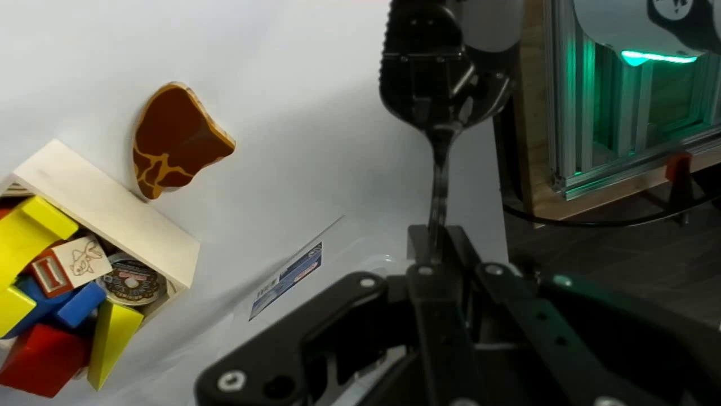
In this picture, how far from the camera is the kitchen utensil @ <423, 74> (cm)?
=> Approximately 14.9cm
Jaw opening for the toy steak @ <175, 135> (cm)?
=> Approximately 6.8cm
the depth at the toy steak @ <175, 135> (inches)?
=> Approximately 12.0in
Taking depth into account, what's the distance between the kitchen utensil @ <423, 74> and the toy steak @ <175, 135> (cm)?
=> Approximately 22.4cm
